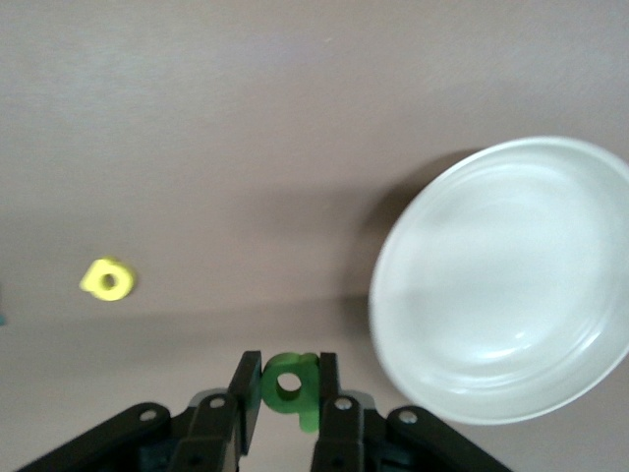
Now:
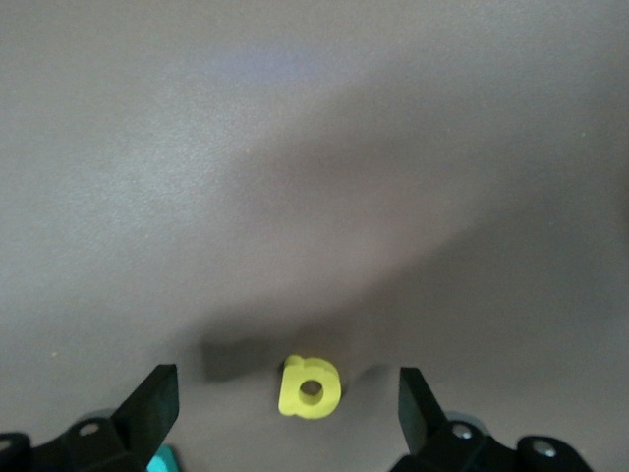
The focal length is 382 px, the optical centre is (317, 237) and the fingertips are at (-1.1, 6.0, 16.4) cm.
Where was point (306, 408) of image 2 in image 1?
[99, 290]
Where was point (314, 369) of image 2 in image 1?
[116, 268]
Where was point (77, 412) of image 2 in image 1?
out of view
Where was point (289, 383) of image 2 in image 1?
[94, 271]
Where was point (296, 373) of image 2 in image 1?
[102, 267]
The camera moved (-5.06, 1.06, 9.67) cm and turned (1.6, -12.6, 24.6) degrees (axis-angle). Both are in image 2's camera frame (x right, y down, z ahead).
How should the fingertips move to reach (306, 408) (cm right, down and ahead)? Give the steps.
In image 1: (99, 290)
Lens distortion: small
Corrected for the turn = (99, 290) rotated by (-1.6, 12.6, -24.6) degrees = (235, 358)
Disparity in x = 235 - 306 = -71 px
Pixels from centre = 235 - 317 = -82 px
Depth = (focal length * move right - pixels from centre * move ahead) / disparity = (382 * (-5.06) - (-82) * 9.67) / (-71) = (-1932.92 - (-792.94)) / (-71) = -1139.98 / (-71) = 16.1 cm
Right of the camera = (x - centre x) * depth / focal length = (306 - 317) * 16.1 / 382 = -0.5 cm
Down from the camera = (y - centre y) * depth / focal length = (408 - 237) * 16.1 / 382 = 7.2 cm
From the fingertips = (right, down, depth) - fingertips = (-0.5, 7.2, 16.1) - (-1.1, 6.0, 16.4) = (0.6, 1.2, -0.3) cm
Would the fingertips close on that exact spot? maybe
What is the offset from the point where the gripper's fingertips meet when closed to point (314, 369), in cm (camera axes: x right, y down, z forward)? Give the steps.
In image 1: (116, 268)
Lens distortion: small
Corrected for the turn = (116, 268) rotated by (-1.6, 12.6, -24.6) degrees = (241, 334)
Disparity in x = 241 - 314 = -73 px
Pixels from centre = 241 - 317 = -76 px
Depth = (focal length * move right - pixels from centre * move ahead) / disparity = (382 * (-5.06) - (-76) * 9.67) / (-73) = (-1932.92 - (-734.92)) / (-73) = -1198 / (-73) = 16.4 cm
Right of the camera = (x - centre x) * depth / focal length = (314 - 317) * 16.4 / 382 = -0.1 cm
Down from the camera = (y - centre y) * depth / focal length = (369 - 237) * 16.4 / 382 = 5.7 cm
From the fingertips = (right, down, depth) - fingertips = (-0.1, 5.7, 16.4) - (-1.1, 6.0, 16.4) = (1.0, -0.3, 0.0) cm
Would the fingertips close on that exact spot? yes
